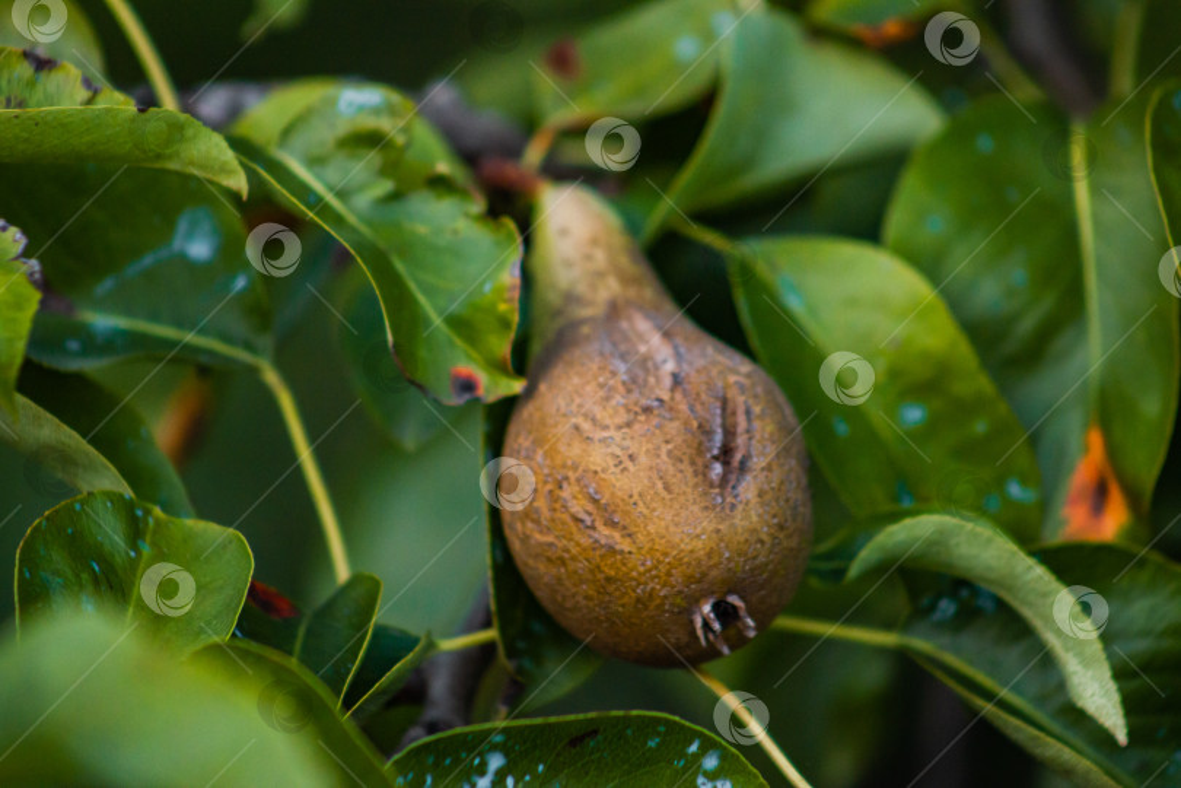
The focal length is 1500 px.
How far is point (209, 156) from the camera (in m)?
0.21
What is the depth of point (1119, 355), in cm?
25.7
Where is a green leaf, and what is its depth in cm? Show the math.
Pixel: (397, 226)
Endpoints: (292, 86), (519, 387)
Apparent span = √((519 - 292)² + (387 - 86)²) = 377 px
True span ≈ 5.8 cm
Depth = focal length · true span / apparent span = 1500 · 5.8 / 377 = 23.1 cm
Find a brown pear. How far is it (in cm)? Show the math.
Pixel: (646, 456)
Endpoints: (563, 188), (707, 657)
Apparent span = √((707 - 563)² + (657 - 188)²) = 491 px
True span ≈ 7.0 cm
Depth = focal length · true span / apparent span = 1500 · 7.0 / 491 = 21.4 cm
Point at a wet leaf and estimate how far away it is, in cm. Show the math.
Pixel: (1056, 280)
Endpoints: (986, 101), (1139, 517)
Apparent span = √((1139 - 986)² + (517 - 101)²) = 443 px
True span ≈ 7.8 cm
Depth = focal length · true span / apparent span = 1500 · 7.8 / 443 = 26.4 cm
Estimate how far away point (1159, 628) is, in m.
0.23
